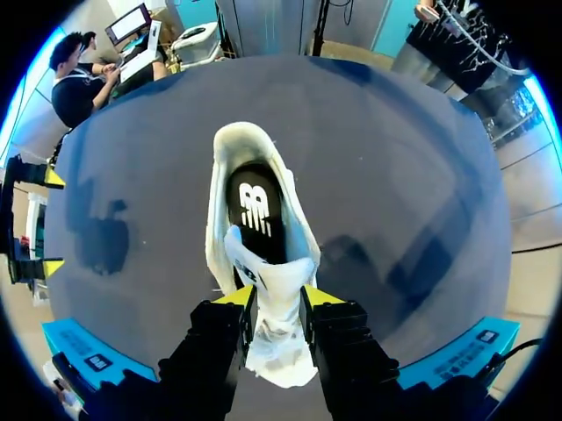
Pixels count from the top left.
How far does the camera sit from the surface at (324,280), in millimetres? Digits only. 221
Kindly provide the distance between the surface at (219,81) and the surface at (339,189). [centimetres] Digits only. 30.9
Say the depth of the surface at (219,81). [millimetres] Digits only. 286
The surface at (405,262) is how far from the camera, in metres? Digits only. 0.221
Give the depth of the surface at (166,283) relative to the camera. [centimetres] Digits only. 22.0
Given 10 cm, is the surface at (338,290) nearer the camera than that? No
